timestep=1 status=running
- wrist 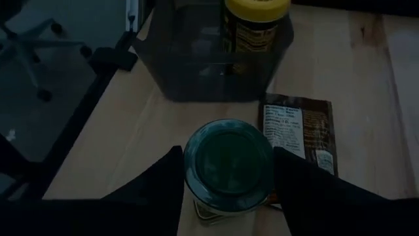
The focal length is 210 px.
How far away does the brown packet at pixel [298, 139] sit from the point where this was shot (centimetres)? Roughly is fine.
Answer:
In this image, the depth of the brown packet at pixel [298, 139] is roughly 20 centimeters.
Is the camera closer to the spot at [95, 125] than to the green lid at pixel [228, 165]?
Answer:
nope
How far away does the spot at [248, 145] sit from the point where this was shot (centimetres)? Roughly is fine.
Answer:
The range from the camera to the spot at [248, 145] is 10 centimeters.
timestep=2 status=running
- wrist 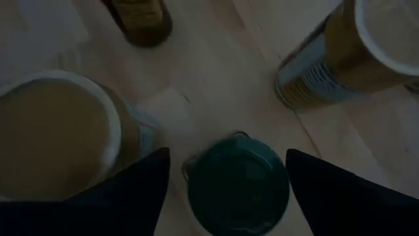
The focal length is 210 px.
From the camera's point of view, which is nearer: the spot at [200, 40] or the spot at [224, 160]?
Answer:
In the depth comparison of the spot at [200, 40] and the spot at [224, 160], the closer one is the spot at [224, 160].
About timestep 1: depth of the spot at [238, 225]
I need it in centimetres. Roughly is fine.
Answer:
The z-distance from the camera to the spot at [238, 225] is 18 centimeters.
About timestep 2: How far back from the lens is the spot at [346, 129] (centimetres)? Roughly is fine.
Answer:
The camera sees the spot at [346, 129] at a depth of 21 centimeters.
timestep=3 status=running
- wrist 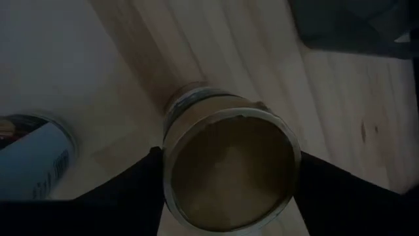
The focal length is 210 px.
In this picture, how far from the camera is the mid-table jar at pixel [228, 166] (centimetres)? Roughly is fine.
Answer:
The distance between the lens and the mid-table jar at pixel [228, 166] is 10 centimeters.
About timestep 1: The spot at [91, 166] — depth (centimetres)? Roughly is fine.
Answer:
The z-distance from the camera to the spot at [91, 166] is 21 centimeters.
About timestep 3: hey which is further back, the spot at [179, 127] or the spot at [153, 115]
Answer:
Of the spot at [179, 127] and the spot at [153, 115], the one with the larger depth is the spot at [153, 115].
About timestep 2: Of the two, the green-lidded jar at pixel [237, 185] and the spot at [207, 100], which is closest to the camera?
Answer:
From the camera's viewpoint, the closer of the green-lidded jar at pixel [237, 185] and the spot at [207, 100] is the green-lidded jar at pixel [237, 185].
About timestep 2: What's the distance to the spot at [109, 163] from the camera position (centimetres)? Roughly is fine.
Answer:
Seen from the camera, the spot at [109, 163] lies at a depth of 8 centimeters.
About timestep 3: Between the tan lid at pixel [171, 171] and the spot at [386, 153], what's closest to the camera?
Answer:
Comparing how far the tan lid at pixel [171, 171] and the spot at [386, 153] are from the camera, the nearer is the tan lid at pixel [171, 171].
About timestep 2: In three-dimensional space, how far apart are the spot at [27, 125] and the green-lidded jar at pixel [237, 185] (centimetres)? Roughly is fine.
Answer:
The distance separating the spot at [27, 125] and the green-lidded jar at pixel [237, 185] is roughly 9 centimeters.
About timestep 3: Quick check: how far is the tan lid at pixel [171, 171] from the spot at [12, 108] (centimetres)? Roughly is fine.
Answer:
The Euclidean distance from the tan lid at pixel [171, 171] to the spot at [12, 108] measures 15 centimeters.
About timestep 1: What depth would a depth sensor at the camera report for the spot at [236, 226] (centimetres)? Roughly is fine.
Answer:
Relative to the camera, the spot at [236, 226] sits at a depth of 18 centimeters.
